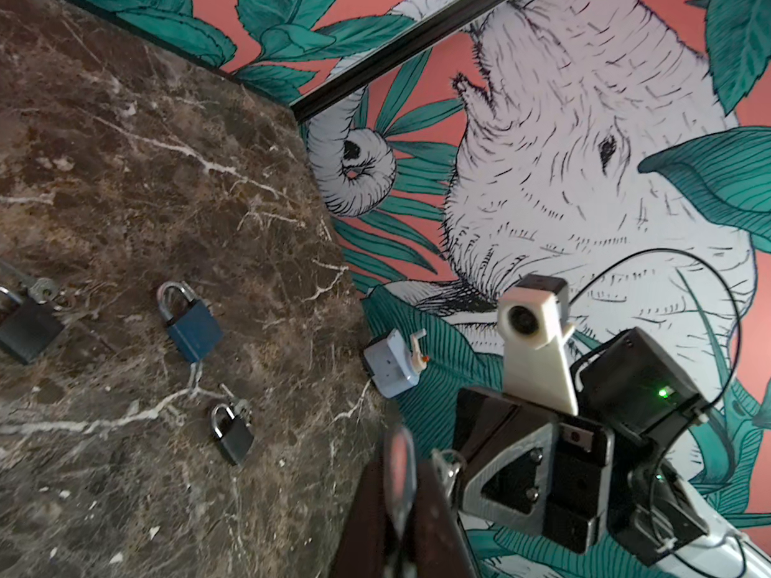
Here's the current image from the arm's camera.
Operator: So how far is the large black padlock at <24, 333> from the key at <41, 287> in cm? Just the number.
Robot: 3.8
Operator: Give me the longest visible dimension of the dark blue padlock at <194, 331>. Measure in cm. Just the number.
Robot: 7.4
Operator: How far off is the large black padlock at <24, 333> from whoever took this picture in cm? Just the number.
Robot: 26.9
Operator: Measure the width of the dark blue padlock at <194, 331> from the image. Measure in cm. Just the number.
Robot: 4.1
